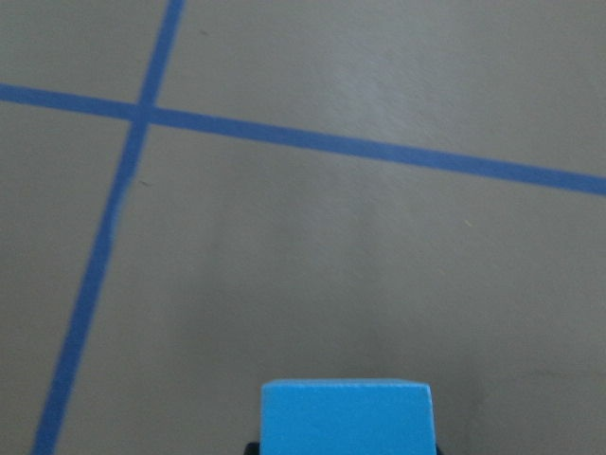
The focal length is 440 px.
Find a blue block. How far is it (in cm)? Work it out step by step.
Location: (310, 416)
Opposite edges: (261, 417), (432, 417)
Apparent span = 432 - 261 = 171 px
Real span ≈ 4.8 cm
Depth = focal length * real span / apparent span = 440 * 4.8 / 171 = 12.4 cm
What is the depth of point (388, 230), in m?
0.216
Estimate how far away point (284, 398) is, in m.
0.123
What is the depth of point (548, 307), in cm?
20.5
